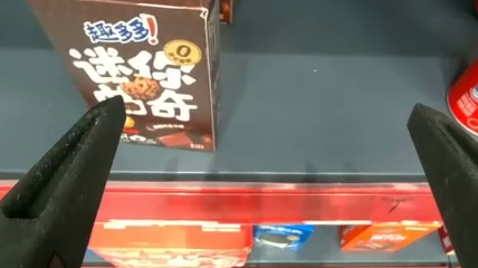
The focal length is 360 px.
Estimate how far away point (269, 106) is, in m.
0.328
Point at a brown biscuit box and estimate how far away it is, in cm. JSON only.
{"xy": [122, 0], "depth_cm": 17.6}
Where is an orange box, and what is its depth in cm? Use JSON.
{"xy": [388, 236], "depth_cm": 59.0}
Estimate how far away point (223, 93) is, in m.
0.334
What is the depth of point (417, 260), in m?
0.683
